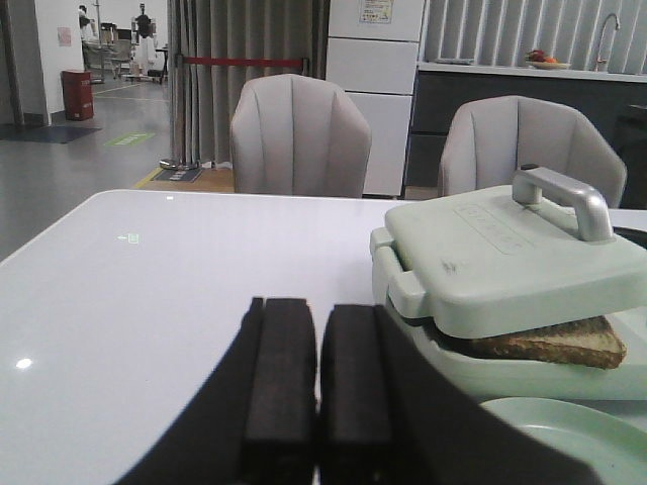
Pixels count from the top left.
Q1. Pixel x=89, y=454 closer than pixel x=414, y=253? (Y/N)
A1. Y

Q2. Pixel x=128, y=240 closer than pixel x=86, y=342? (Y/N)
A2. N

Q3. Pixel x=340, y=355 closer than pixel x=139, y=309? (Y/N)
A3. Y

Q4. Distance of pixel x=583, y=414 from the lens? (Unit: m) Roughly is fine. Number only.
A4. 0.37

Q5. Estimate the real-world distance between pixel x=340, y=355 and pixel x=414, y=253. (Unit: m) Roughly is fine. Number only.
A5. 0.36

